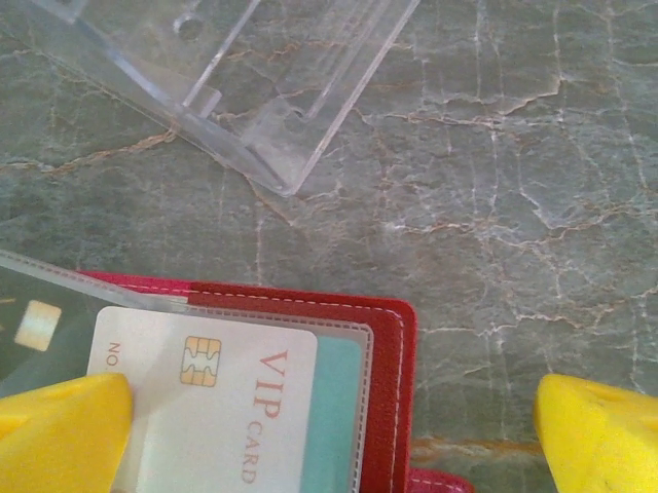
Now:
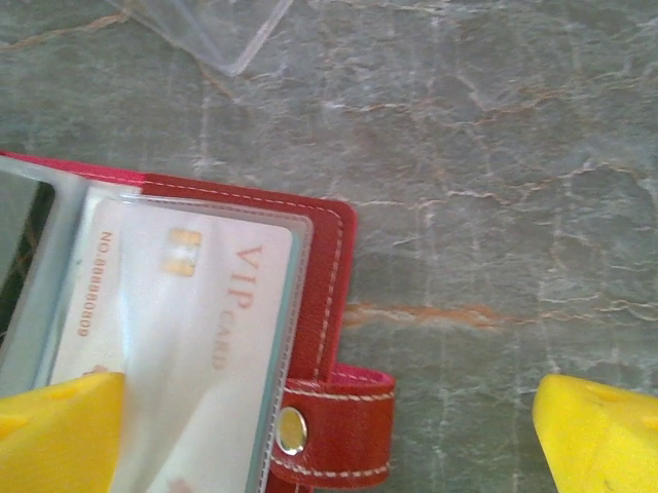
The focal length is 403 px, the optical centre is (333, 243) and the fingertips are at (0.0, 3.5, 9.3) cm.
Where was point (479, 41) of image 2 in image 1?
[540, 155]
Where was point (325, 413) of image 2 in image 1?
out of view
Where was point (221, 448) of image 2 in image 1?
out of view
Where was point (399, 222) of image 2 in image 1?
[469, 349]
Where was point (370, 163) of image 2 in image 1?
[436, 288]
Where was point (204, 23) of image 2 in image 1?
[253, 141]
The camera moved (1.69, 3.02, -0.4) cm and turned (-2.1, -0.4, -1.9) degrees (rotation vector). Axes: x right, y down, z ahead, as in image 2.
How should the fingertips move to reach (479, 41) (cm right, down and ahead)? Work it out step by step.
Same point in image 1: (540, 155)
Lens distortion: small
With the camera's turn undone = (540, 155) rotated by (2.1, 0.4, 1.9) degrees = (548, 146)
Disparity in y = 146 - 41 = 105 px
Pixels from centre = 146 - 243 = -97 px
Depth = (focal length * move down - pixels from centre * move ahead) / disparity = (403 * 3.02 - (-97) * (-0.4)) / 105 = (1217.06 - 38.8) / 105 = 1178.26 / 105 = 11.2 cm
Right of the camera = (x - centre x) * depth / focal length = (479 - 333) * 11.2 / 403 = 4.1 cm
Down from the camera = (y - centre y) * depth / focal length = (41 - 243) * 11.2 / 403 = -5.6 cm
From the fingertips = (right, down, depth) - fingertips = (4.1, -5.6, 11.2) - (0.0, 3.5, 9.3) = (4.1, -9.1, 1.9) cm
Would the fingertips close on that exact spot? no
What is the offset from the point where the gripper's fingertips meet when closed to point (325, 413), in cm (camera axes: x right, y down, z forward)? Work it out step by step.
Same point in image 1: out of view, so can't triangulate
Depth ~ 8.8 cm
Right of the camera = (x - centre x) * depth / focal length = (325 - 333) * 8.8 / 403 = -0.2 cm
Down from the camera = (y - centre y) * depth / focal length = (413 - 243) * 8.8 / 403 = 3.7 cm
From the fingertips = (right, down, depth) - fingertips = (-0.2, 3.7, 8.8) - (0.0, 3.5, 9.3) = (-0.2, 0.2, -0.5) cm
Would the fingertips close on that exact spot? yes
